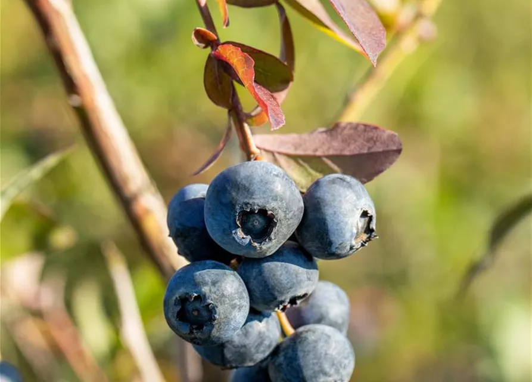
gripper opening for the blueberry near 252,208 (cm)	1.5
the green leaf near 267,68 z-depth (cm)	16.1
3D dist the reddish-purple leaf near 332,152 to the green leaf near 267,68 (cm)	1.9
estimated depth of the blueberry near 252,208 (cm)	14.9
